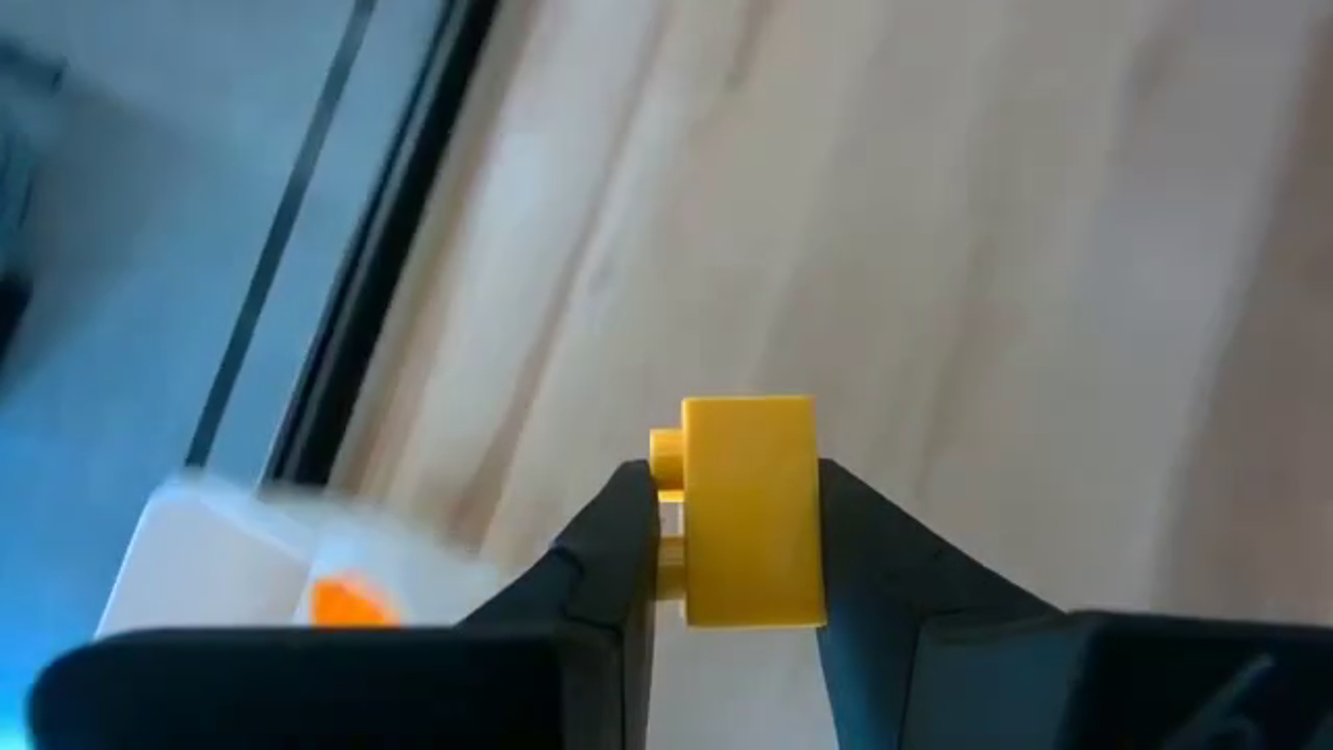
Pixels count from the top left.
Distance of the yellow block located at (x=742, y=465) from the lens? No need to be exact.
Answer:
Approximately 10 cm.
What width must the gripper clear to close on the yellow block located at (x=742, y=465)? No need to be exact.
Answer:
Approximately 2 cm.
